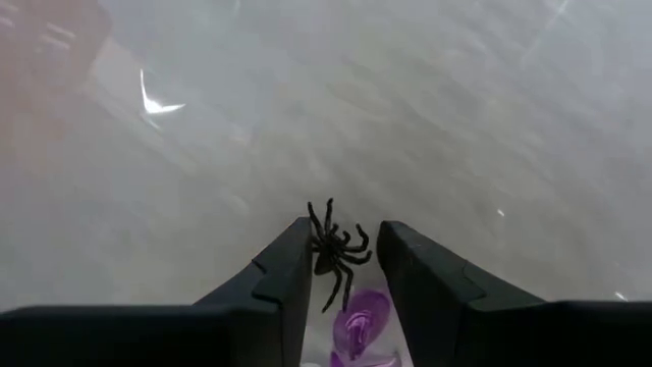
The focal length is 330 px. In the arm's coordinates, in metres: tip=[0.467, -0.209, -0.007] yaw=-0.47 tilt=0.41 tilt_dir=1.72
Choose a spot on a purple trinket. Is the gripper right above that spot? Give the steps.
Purple trinket: pixel (355, 312)
Spot straight below the gripper: (355, 238)
Error right in the image ≈ 0.001 m
Error up in the image ≈ -0.020 m
Image right, in the arm's axes = (cos(yaw), sin(yaw)) = (cos(-0.47), sin(-0.47)) = (0.892, -0.453)
Image up, in the arm's axes = (-sin(yaw), cos(yaw)) = (0.453, 0.892)
Move = error right · image right + error up · image up = 0.001 · (0.892, -0.453) + (-0.020) · (0.453, 0.892) = (-0.008, -0.018) m
Goal = tip + move = (0.467, -0.209) + (-0.008, -0.018) = (0.459, -0.227) m
Distance to move = √((-0.008)² + (-0.018)²) = 0.01970 m
Lined up (within 0.02 m)? 0.01970 < 0.02, so yes
